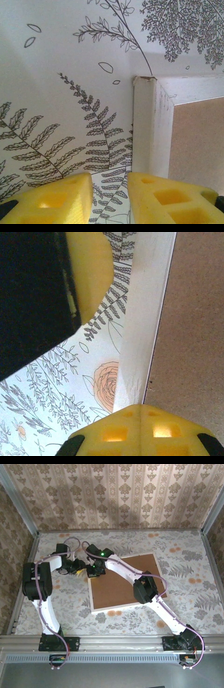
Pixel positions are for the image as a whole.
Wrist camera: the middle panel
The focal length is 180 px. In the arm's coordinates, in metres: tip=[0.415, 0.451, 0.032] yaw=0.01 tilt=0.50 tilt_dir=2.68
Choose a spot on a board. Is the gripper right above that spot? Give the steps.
Board: pixel (221, 325)
Where the gripper would land: (150, 400)
Offset right in the picture: about 0.034 m
Offset up in the picture: about 0.045 m
Picture right, in the arm's axes = (cos(yaw), sin(yaw)) = (cos(0.01), sin(0.01)) = (1.000, 0.010)
Picture up, in the arm's axes = (-sin(yaw), cos(yaw)) = (-0.010, 1.000)
Move = offset right * picture right + offset up * picture up = 0.034 * (1.000, 0.010) + 0.045 * (-0.010, 1.000) = (0.034, 0.045) m
Target = tip + move = (0.415, 0.451) + (0.034, 0.045) = (0.449, 0.496) m
Length of the move = sqrt(0.034^2 + 0.045^2) = 0.056 m
Lined up (within 0.02 m)? 0.056 >= 0.02, so no
